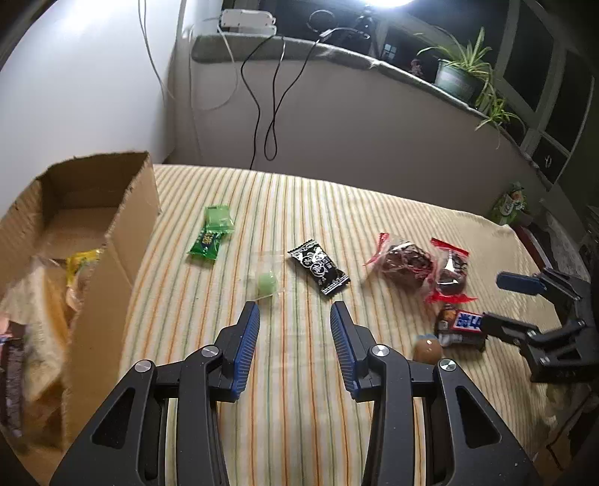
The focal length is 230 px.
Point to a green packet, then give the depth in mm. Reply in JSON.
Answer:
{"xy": [212, 236], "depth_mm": 183}

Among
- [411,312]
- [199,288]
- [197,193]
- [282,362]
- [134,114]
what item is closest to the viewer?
[282,362]

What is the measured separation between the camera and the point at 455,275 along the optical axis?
0.180 meters

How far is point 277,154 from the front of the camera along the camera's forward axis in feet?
1.832

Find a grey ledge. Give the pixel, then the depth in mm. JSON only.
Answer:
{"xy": [337, 56], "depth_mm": 371}

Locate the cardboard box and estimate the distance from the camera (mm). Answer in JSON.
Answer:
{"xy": [131, 209], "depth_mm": 127}

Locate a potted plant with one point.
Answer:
(457, 79)

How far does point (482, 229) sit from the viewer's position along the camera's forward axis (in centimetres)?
30.4

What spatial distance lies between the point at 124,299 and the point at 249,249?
0.109m

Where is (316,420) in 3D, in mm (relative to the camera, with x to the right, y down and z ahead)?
(13, 104, 110)

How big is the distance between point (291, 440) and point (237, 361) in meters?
0.077

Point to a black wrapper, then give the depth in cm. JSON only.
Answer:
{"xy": [318, 267], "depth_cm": 17.9}

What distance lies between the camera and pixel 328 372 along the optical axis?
13.4 cm

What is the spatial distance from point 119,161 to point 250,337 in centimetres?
19.6

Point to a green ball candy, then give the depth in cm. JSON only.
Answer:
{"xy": [268, 284], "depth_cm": 16.9}

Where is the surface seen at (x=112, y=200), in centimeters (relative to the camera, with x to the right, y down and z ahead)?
(-19.0, -4.9, 18.1)

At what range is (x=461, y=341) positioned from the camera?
0.149 metres

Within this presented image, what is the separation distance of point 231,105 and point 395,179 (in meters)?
0.493

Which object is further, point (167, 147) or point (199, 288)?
point (167, 147)

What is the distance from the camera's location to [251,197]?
0.234 m

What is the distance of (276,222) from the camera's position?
0.216 meters

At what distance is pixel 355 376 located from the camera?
0.224ft

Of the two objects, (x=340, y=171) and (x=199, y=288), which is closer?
(x=199, y=288)
